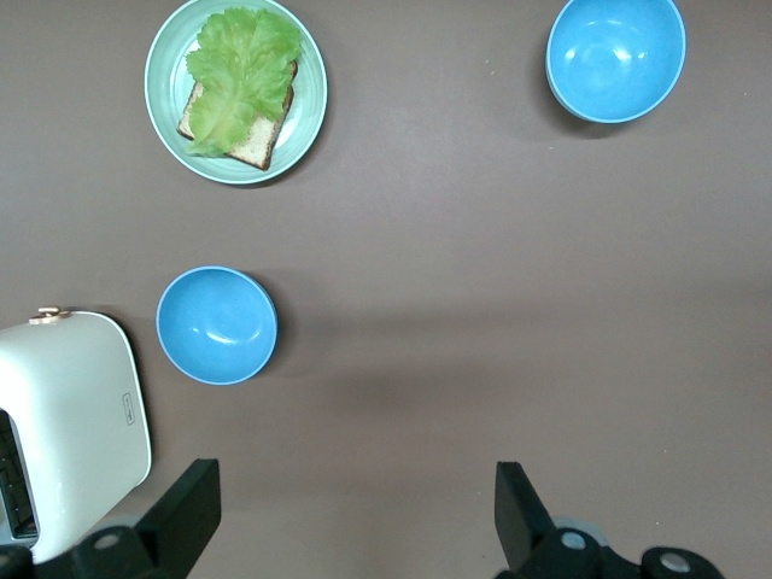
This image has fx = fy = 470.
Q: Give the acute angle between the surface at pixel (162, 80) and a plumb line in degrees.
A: 64 deg.
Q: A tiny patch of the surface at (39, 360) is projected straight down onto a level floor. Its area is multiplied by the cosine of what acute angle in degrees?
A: 89 deg.
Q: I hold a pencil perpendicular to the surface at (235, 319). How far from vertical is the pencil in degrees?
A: 5 deg.
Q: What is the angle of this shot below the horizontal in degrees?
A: 80 deg.
